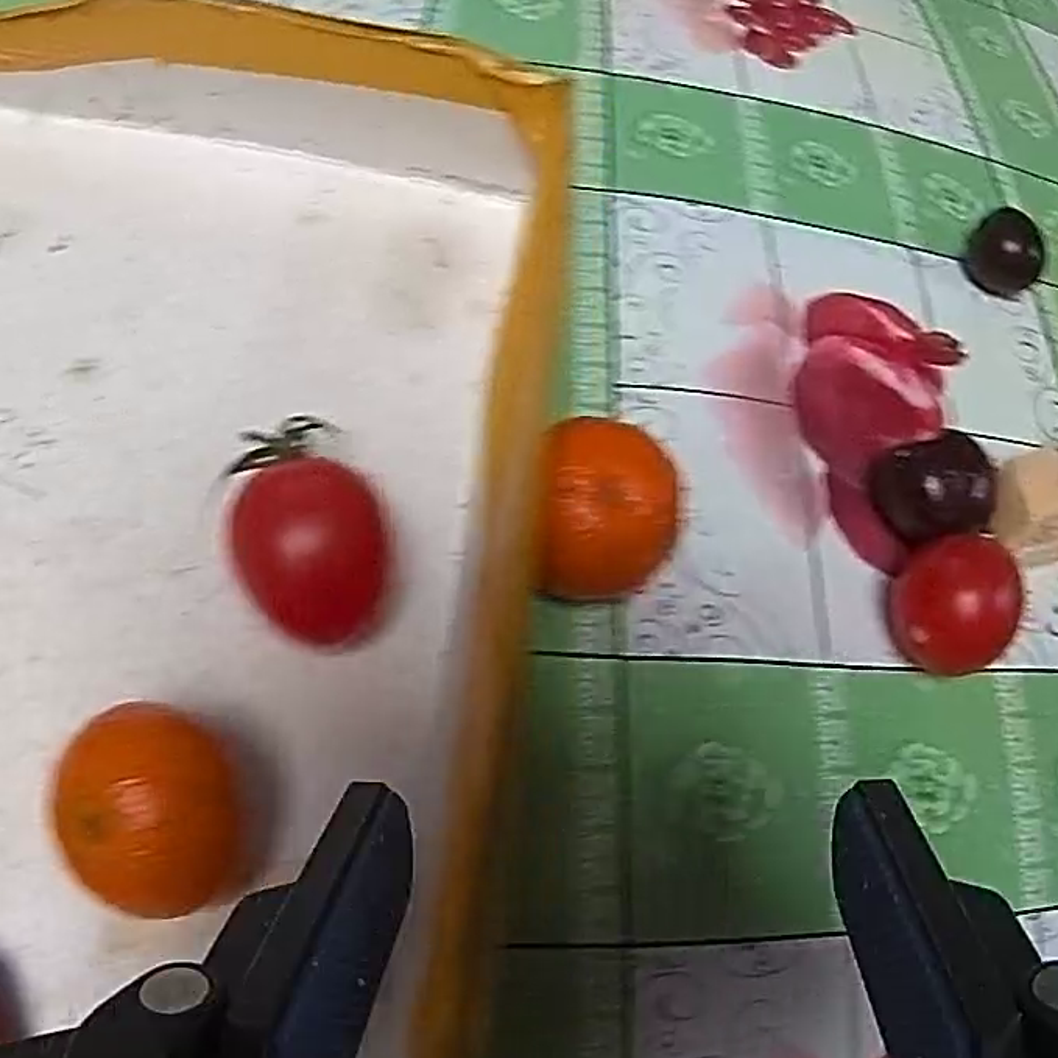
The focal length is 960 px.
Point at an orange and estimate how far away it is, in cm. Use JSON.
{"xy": [610, 493], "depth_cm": 17.9}
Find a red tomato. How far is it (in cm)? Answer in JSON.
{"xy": [957, 597], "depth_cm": 19.3}
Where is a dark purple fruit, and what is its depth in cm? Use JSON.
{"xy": [931, 485], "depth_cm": 21.0}
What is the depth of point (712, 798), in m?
0.19
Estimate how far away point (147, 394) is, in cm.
18.9
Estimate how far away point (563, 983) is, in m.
0.16
